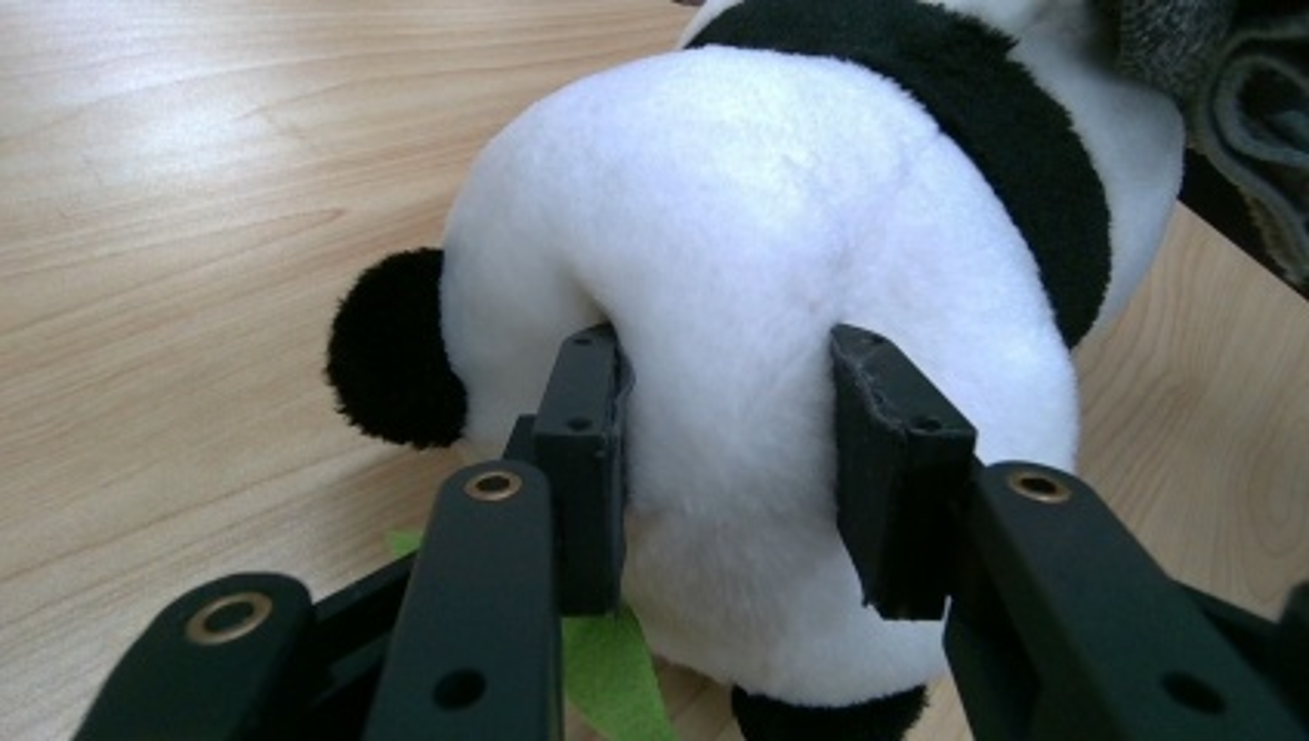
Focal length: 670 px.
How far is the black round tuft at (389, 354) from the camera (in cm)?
13.1
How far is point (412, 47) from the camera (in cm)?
25.5
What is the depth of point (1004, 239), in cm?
12.2
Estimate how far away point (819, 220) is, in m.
0.112
